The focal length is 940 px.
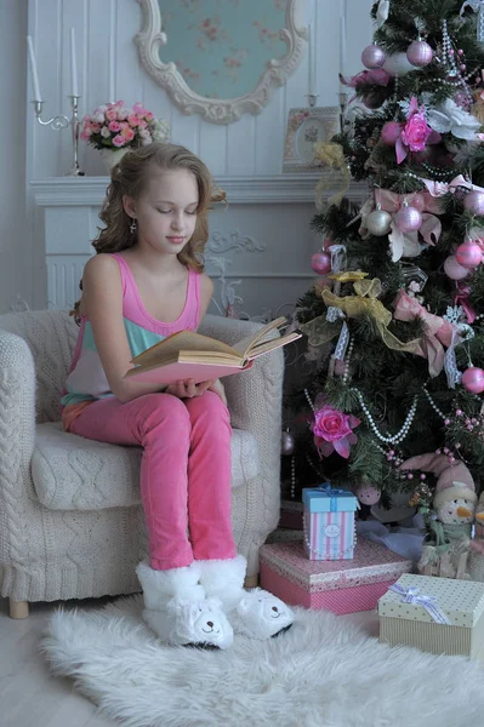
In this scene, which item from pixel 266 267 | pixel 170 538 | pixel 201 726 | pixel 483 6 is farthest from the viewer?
pixel 266 267

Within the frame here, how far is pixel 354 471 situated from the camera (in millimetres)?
2354

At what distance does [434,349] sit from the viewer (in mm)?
2266

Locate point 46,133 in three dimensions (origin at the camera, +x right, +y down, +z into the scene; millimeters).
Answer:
(-684, -806, 3279)

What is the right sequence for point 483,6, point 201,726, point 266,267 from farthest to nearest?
1. point 266,267
2. point 483,6
3. point 201,726

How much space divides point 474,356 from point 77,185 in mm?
1470

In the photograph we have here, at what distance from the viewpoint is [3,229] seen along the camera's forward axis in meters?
3.43

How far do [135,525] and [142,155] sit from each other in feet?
2.86

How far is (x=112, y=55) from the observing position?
3215mm

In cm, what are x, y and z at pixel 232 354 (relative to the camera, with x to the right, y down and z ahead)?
(-2, -2, 182)

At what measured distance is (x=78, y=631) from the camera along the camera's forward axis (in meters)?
1.87

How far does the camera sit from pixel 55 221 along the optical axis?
10.2 ft

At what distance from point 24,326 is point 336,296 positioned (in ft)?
2.72

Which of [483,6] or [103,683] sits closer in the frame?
[103,683]

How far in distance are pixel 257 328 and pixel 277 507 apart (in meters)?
0.45

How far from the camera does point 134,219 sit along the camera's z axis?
2.34m

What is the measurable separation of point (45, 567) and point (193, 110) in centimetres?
171

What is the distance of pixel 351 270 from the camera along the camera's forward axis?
2.38 meters

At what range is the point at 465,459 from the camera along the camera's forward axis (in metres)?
2.38

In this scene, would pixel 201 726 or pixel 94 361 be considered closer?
pixel 201 726

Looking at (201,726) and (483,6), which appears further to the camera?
(483,6)

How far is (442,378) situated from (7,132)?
1.94 meters

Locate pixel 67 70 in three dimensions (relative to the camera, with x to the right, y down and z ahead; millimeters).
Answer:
(-608, -1020, 3258)
